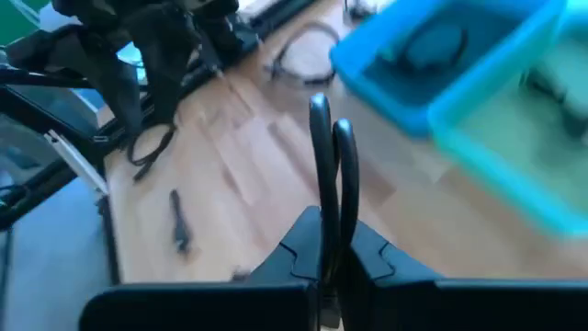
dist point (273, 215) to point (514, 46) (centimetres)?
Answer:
Approximately 37.2 centimetres.
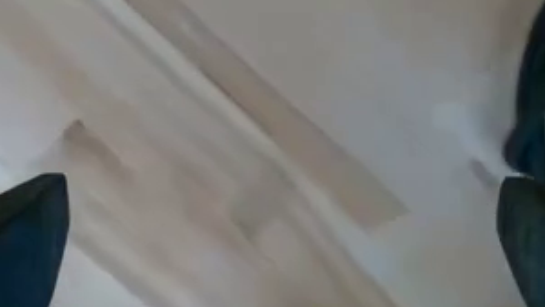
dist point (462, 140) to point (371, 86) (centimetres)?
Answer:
Approximately 3.5 centimetres.
